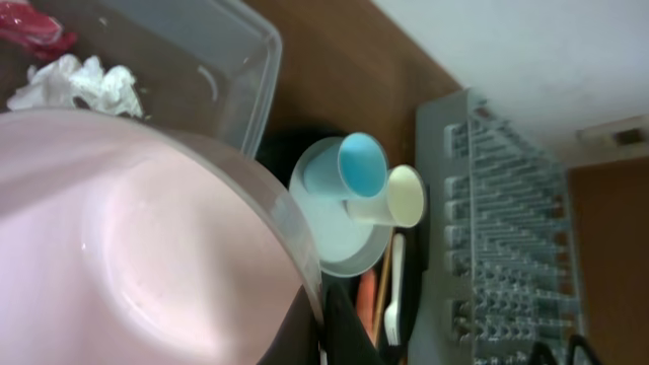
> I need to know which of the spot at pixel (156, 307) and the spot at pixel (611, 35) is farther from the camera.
spot at pixel (611, 35)
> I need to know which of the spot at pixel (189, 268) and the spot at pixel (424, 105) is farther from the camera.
spot at pixel (424, 105)
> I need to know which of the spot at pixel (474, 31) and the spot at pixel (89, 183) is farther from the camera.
spot at pixel (474, 31)
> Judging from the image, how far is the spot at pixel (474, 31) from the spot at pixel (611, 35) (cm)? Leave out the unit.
23.0
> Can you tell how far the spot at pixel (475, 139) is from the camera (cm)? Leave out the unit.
54.7
